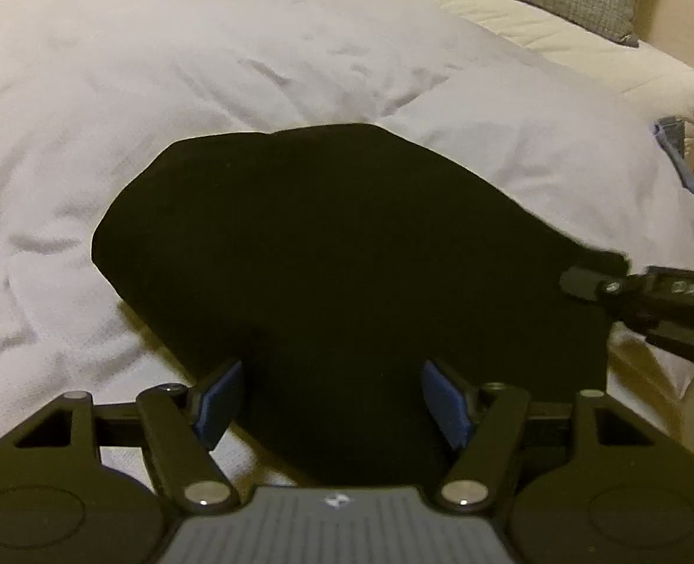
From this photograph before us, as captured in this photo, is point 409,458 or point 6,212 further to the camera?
point 6,212

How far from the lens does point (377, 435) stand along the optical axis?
142 millimetres

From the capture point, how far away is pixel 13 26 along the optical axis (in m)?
0.387

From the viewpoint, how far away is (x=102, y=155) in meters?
0.269

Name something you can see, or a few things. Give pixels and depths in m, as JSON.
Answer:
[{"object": "white-quilted bed", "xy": [110, 92], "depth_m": 0.294}, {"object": "black folded cloth garment", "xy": [345, 268], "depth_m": 0.193}]

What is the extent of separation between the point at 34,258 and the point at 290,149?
0.179 meters

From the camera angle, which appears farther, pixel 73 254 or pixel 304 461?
pixel 73 254

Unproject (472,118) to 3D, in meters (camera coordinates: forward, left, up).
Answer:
(0.395, -0.124, 0.160)

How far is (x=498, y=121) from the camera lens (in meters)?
0.382

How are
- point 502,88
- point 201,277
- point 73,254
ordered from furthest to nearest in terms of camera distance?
1. point 502,88
2. point 73,254
3. point 201,277

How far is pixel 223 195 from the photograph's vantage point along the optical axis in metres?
0.209

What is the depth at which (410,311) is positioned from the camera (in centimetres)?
18.3

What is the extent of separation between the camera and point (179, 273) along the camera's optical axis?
0.593ft

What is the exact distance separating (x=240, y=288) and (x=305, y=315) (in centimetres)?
3.0

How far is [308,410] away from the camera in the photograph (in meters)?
0.147

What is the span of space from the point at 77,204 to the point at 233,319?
177 mm

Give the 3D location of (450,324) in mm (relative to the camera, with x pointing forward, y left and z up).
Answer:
(182, -44, -18)

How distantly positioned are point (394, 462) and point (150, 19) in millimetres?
487
